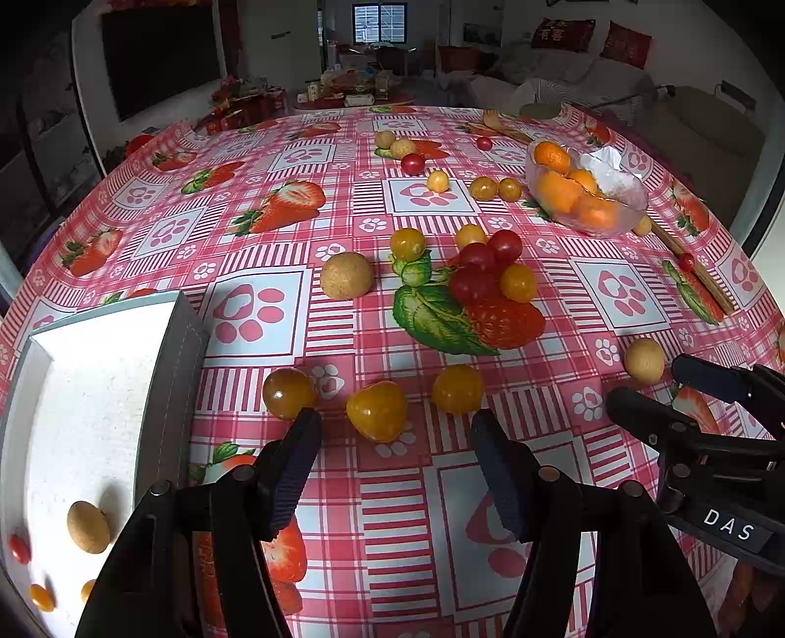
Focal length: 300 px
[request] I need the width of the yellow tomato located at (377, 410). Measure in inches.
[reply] 0.9 inches
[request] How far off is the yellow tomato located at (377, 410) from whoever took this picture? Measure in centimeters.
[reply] 10.8 centimeters
